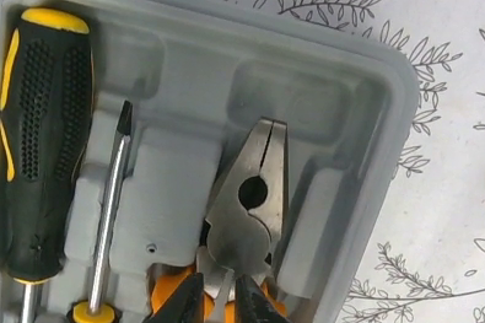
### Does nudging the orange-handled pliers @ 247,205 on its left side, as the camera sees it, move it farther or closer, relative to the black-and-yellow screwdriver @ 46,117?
Farther.

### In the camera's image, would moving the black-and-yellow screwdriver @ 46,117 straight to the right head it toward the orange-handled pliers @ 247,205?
Yes.

